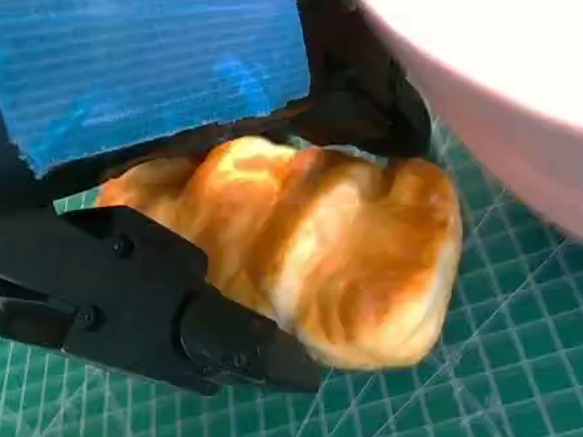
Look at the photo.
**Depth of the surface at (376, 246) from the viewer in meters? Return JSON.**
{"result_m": 0.130}

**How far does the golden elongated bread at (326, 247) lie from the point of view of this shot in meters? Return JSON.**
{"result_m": 0.132}

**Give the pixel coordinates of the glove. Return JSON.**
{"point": null}

